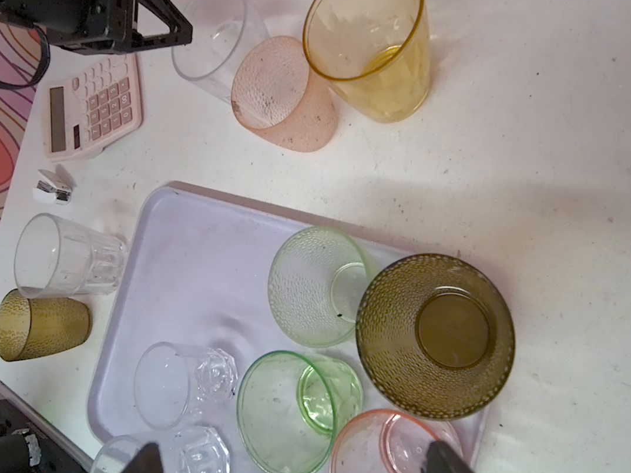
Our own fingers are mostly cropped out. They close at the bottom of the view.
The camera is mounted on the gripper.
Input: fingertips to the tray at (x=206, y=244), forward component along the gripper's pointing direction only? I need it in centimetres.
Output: 30.3
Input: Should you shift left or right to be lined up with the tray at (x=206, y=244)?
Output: left
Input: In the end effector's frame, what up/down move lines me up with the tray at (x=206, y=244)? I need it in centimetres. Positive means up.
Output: -10.1
